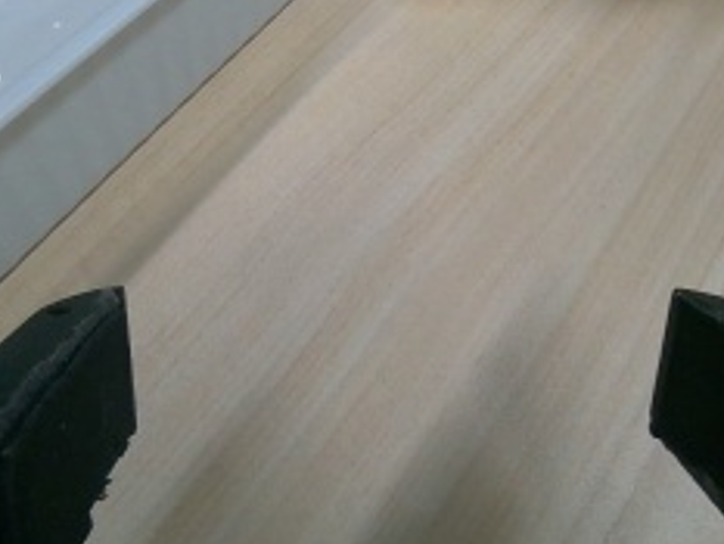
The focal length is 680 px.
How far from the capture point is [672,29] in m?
0.183

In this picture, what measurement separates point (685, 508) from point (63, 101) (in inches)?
5.32

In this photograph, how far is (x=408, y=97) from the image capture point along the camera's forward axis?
0.540 ft

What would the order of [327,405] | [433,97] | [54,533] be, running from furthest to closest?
[433,97] → [327,405] → [54,533]

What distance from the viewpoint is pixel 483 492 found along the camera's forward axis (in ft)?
0.408

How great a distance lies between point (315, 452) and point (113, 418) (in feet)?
0.162

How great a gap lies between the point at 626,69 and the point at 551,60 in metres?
0.019

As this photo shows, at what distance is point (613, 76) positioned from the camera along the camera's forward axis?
174mm

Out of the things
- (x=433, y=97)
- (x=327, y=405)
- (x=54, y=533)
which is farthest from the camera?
(x=433, y=97)

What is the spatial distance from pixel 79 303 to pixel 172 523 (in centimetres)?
5.3

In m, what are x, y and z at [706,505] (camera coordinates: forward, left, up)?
(0.127, -0.064, -0.043)

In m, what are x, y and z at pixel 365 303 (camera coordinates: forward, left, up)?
(0.139, 0.000, -0.006)

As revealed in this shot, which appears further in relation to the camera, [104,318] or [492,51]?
[492,51]

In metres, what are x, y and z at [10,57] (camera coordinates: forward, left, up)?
(0.156, 0.083, 0.051)

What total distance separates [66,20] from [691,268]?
0.157m

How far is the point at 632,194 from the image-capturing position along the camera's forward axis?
15.7 cm

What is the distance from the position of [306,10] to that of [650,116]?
9.0cm

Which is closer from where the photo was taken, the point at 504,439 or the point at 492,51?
the point at 504,439

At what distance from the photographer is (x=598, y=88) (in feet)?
0.562

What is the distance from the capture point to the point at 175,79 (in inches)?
5.75

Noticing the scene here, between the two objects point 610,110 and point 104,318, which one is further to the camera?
point 610,110

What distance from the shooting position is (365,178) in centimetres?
15.3

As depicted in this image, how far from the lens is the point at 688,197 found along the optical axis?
0.520 feet
